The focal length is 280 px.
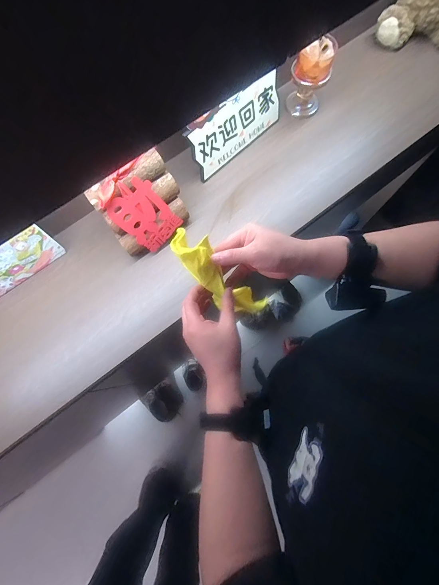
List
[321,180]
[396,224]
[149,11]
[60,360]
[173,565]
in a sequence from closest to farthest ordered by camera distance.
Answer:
[149,11]
[60,360]
[321,180]
[173,565]
[396,224]

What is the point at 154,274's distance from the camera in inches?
22.85

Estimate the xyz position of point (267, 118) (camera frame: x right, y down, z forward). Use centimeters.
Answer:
(11.0, -39.5, 64.2)

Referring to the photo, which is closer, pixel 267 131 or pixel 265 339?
pixel 267 131

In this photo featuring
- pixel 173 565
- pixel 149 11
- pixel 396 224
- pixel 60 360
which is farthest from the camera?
pixel 396 224

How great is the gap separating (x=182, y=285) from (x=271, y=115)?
1.444 feet

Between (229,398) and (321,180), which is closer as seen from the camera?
(229,398)

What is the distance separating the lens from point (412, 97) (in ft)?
2.25

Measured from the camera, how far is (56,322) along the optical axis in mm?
565

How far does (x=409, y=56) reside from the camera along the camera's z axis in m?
0.70

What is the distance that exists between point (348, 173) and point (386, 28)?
1.232 feet

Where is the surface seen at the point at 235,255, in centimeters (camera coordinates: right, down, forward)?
(2.1, -4.8, 36.3)

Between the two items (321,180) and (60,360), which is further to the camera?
(321,180)

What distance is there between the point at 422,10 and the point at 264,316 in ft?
3.59

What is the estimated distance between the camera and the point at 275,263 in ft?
1.18

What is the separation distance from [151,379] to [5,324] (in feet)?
2.75

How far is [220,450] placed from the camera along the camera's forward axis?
0.34 m

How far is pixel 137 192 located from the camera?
1.655ft

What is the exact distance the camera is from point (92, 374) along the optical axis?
1.749 ft

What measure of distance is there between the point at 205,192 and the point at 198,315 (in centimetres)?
34.9

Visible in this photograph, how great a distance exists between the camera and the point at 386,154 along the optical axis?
644 millimetres

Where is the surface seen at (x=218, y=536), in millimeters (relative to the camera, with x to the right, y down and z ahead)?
(-1, 256, 295)

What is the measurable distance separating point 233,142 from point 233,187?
0.315 feet
